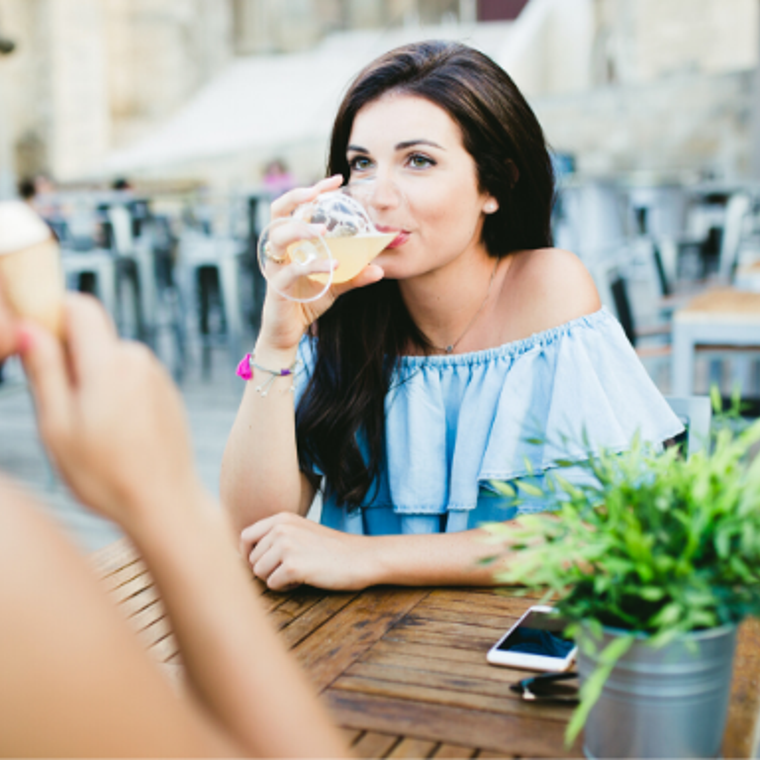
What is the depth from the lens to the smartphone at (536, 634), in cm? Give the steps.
Opposite edges: (486, 654), (576, 654)
Actual span across the line of sight: about 9.9 cm
Apparent span = 576 - 486 = 90 px
Focal length: about 910 px
Depth = focal length * actual span / apparent span = 910 * 9.9 / 90 = 100.1 cm
